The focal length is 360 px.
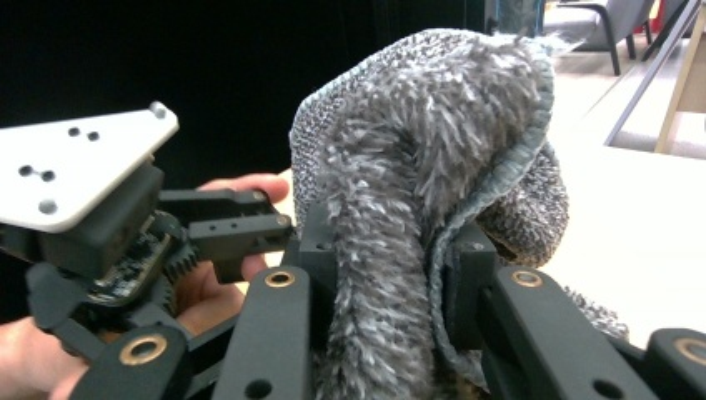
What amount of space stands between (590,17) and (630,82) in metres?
0.584

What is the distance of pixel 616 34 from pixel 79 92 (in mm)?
3417

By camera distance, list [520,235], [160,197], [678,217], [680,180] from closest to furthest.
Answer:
[520,235] < [160,197] < [678,217] < [680,180]

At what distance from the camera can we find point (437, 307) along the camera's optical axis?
0.259 feet

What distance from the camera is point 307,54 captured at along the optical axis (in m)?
1.251

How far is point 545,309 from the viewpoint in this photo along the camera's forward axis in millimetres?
65

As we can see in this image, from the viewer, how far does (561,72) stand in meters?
2.974

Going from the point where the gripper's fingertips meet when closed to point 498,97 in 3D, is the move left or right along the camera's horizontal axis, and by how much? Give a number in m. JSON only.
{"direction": "right", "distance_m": 0.020}

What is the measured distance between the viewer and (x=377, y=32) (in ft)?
4.769

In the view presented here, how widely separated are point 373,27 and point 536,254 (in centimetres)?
152.4

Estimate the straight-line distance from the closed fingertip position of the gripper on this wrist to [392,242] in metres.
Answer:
0.037

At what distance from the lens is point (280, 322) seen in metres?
0.061

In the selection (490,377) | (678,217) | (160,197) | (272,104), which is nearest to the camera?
(490,377)

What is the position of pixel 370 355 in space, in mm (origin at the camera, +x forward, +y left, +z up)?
(70, -4, -30)

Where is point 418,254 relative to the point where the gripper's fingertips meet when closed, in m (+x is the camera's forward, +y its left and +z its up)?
(-0.036, -0.005, -0.005)

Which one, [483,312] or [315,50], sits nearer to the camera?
[483,312]

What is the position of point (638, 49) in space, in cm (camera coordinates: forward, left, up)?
(306.5, -244.5, 128.3)

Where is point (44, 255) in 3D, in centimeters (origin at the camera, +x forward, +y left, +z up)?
(12.2, 10.4, -1.9)

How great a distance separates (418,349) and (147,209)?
124mm

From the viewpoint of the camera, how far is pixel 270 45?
1133mm

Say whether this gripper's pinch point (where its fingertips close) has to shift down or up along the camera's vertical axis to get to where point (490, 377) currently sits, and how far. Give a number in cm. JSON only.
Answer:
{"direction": "down", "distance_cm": 2.9}

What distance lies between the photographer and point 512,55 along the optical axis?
74 mm

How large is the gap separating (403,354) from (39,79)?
0.955 m

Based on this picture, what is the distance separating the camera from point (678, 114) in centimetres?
132.3

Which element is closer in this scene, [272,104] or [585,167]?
[585,167]

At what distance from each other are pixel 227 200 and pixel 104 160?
6.7cm
